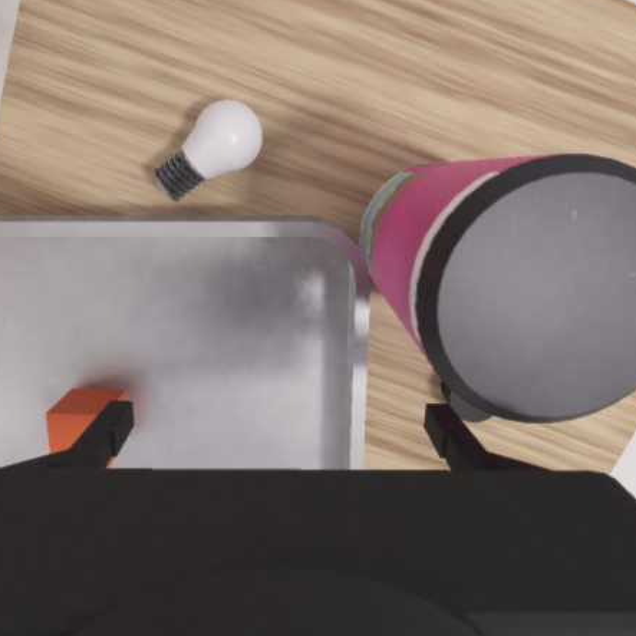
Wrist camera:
Prompt: Is my end effector aligned on the block inside 5 cm? Write 1 for yes and 0 for no.
Response: 0

Prompt: To get my fingers lined up with the bulb, which way and how far do I move sideways? Answer in cm.
Response: Should be 2.7 cm left.

Prompt: Would you say the tray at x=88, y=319 is left or right of the gripper?
Response: From what I can see, left.

Prompt: How far into the scene is the block, counting from the camera? Answer in cm.
Response: Somewhere near 22.7 cm.

Prompt: State the gripper-frame displacement from the fingertips to the can. Answer in cm.
Response: Go 5.9 cm right, 5.8 cm up and 4.5 cm back.

Prompt: If we only count the gripper's forward direction, how far is the tray from the fingertips? Answer in cm.
Response: The tray is 7.7 cm ahead.

